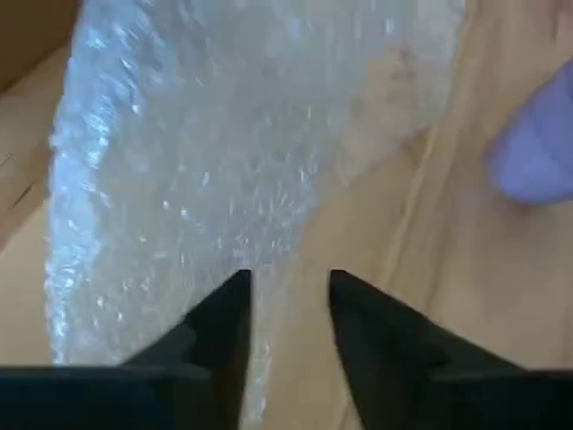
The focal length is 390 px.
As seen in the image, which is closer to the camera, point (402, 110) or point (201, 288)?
point (201, 288)

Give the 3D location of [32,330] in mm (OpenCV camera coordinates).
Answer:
(-123, 56, 176)

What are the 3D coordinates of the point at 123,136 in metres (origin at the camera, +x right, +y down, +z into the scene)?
(-0.097, -0.047, 0.223)

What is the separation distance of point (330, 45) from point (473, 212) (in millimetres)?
170

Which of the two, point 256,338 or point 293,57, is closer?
point 256,338

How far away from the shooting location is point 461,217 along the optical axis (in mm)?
291

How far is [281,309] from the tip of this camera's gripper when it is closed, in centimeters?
11.5

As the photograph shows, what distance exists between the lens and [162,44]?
0.261 metres

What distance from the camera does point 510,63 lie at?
38.9cm

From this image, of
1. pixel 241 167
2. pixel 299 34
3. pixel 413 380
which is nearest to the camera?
pixel 413 380

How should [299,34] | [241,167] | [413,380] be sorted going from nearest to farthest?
[413,380], [241,167], [299,34]

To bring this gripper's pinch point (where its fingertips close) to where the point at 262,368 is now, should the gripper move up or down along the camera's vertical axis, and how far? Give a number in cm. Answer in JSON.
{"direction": "down", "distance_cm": 6.2}

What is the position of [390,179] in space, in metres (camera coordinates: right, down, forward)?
(0.074, -0.025, 0.283)

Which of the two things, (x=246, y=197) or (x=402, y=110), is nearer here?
(x=246, y=197)

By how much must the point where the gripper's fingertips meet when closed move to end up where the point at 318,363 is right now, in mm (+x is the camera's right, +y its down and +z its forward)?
(16, 62, 105)

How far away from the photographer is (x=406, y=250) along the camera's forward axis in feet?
0.868

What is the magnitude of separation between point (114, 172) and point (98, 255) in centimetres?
4.9

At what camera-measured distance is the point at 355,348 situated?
87 millimetres

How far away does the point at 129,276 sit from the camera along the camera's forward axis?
0.644 ft

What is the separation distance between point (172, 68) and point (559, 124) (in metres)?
0.246

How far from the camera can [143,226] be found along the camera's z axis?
20.8 centimetres

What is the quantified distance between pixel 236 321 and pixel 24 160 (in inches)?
7.75

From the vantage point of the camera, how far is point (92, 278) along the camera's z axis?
0.624 ft

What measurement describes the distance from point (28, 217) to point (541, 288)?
33.9 centimetres

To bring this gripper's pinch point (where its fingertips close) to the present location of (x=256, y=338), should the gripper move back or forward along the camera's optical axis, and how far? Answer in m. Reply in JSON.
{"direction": "forward", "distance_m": 0.099}

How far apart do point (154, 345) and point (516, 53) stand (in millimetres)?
457

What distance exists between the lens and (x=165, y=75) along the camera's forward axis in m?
0.252
